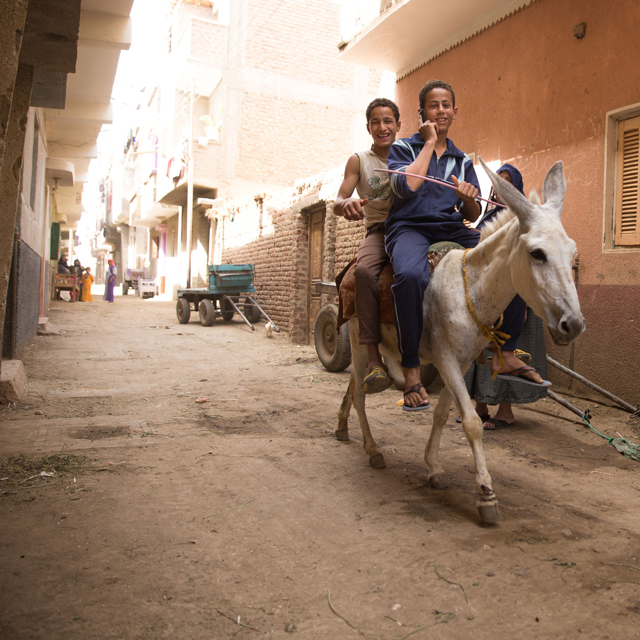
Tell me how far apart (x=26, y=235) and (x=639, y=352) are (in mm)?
8032

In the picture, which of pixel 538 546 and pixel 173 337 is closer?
pixel 538 546

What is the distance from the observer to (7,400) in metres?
5.17

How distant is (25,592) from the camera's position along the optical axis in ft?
6.62

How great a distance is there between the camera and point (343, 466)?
3691 mm

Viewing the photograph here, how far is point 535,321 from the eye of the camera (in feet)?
15.9

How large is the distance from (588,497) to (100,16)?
24.3 feet

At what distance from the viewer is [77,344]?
32.9ft

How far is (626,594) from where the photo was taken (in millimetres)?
2049

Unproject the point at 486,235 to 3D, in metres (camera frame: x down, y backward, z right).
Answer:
(-0.49, -3.07, 0.97)

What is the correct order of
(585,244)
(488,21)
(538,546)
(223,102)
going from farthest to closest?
(223,102), (488,21), (585,244), (538,546)

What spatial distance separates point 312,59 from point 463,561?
21238 millimetres

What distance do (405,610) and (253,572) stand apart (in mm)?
663

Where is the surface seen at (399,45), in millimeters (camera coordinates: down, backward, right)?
(-4603, -8773, 1325)

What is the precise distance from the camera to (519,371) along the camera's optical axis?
315 cm

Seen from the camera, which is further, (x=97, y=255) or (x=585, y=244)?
(x=97, y=255)

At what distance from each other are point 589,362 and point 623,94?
9.03ft

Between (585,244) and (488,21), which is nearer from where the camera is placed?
(585,244)

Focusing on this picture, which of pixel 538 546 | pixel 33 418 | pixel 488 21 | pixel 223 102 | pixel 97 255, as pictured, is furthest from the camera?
pixel 97 255

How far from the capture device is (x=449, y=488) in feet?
10.7

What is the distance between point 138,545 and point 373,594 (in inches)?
44.2

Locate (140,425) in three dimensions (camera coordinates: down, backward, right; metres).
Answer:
(0.94, -4.68, -1.60)

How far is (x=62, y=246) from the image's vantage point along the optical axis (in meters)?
39.5
